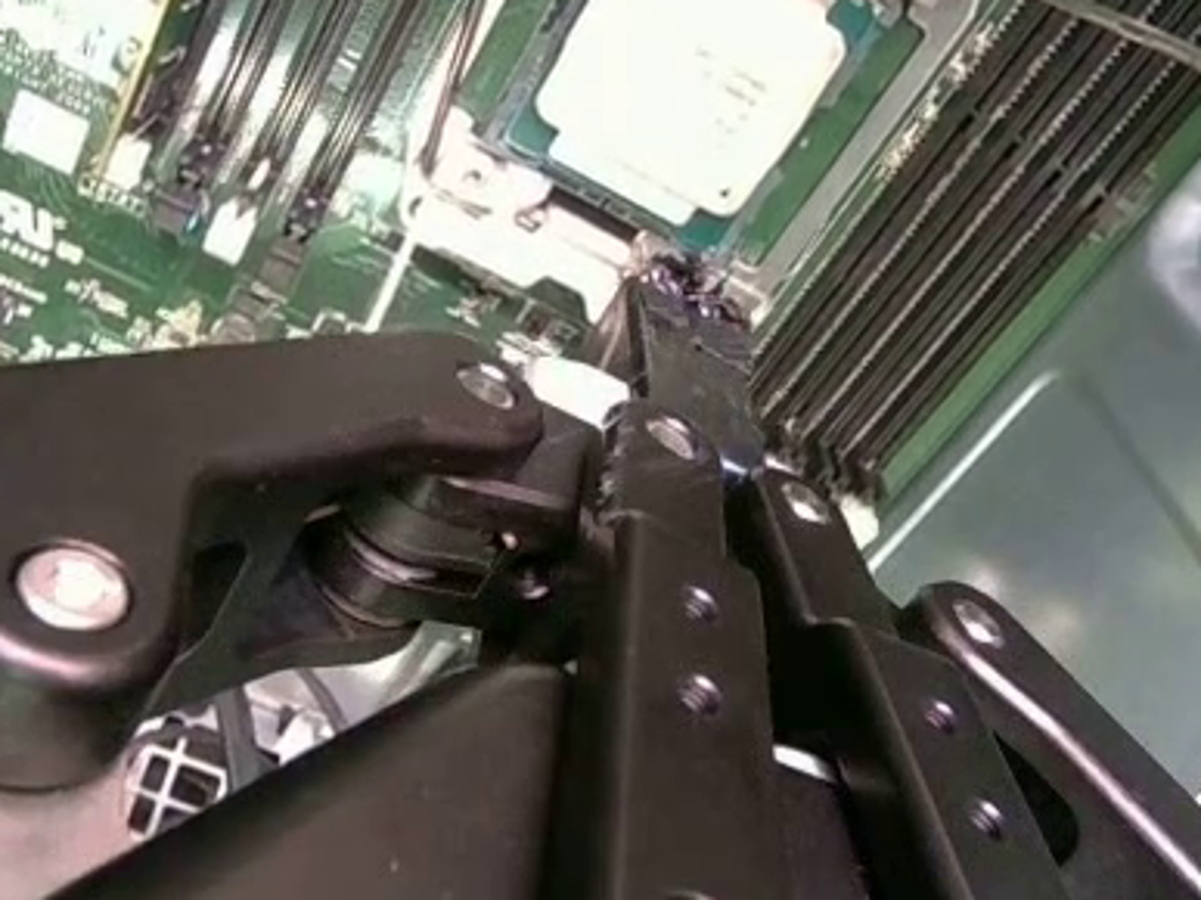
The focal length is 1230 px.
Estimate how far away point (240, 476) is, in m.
0.087
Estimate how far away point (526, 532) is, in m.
0.113
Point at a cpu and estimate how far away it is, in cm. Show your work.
Pixel: (702, 60)
Edges: (585, 3), (796, 135)
Apparent size = sqrt((796 - 585)**2 + (135 - 3)**2) = 249 px
Real size ~ 4.3 cm
Depth = focal length * real size / apparent size = 1230 * 4.3 / 249 = 21.2 cm
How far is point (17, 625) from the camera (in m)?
0.065
